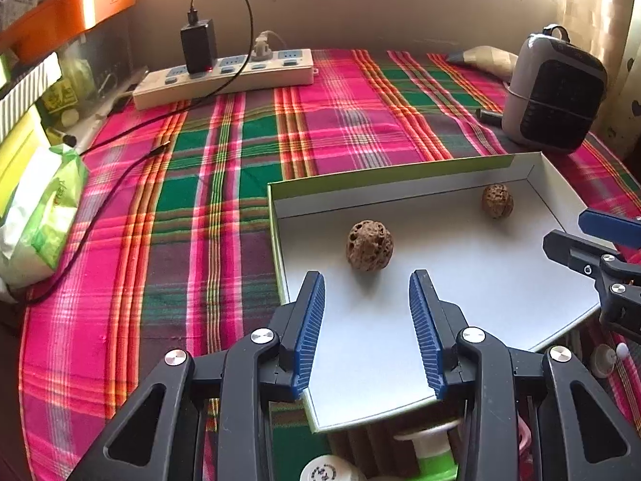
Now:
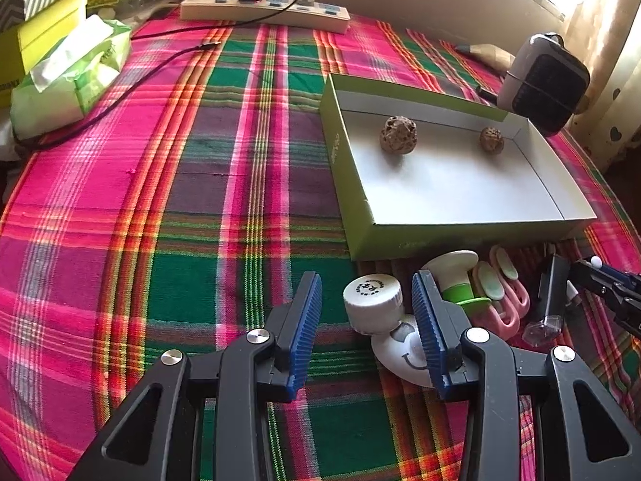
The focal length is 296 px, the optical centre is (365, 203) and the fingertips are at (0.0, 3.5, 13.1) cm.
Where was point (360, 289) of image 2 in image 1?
[315, 474]
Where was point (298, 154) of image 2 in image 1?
[251, 299]
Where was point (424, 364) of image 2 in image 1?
out of view
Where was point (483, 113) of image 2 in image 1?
[482, 166]
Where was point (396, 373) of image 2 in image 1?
out of view
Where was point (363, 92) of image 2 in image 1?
[319, 191]
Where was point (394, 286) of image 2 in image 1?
[346, 476]
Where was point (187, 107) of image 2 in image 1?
[140, 247]
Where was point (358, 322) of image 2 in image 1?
out of view
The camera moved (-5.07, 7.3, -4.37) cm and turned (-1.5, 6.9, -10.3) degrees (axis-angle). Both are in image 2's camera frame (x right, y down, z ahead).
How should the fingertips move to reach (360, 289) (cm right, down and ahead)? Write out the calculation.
In image 1: (315, 474)
Lens distortion: too large to triangulate
Estimated depth ~ 13.0 cm
Right of the camera = (x - centre x) * depth / focal length = (360 - 365) * 13.0 / 296 = -0.2 cm
Down from the camera = (y - centre y) * depth / focal length = (289 - 203) * 13.0 / 296 = 3.8 cm
Offset = (right, down, depth) - fingertips = (-0.2, 3.8, 13.0) - (0.0, 3.5, 13.1) = (-0.2, 0.3, -0.1) cm
If I closed now, would that point be between the fingertips? yes
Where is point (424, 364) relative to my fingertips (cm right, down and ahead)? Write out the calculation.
In image 1: out of view, so can't triangulate
Estimated depth ~ 11.4 cm
Right of the camera ~ 2.6 cm
Down from the camera ~ 7.0 cm
Offset = (right, down, depth) - fingertips = (2.6, 7.0, 11.4) - (0.0, 3.5, 13.1) = (2.6, 3.5, -1.7) cm
If I closed now, would that point be between the fingertips? no
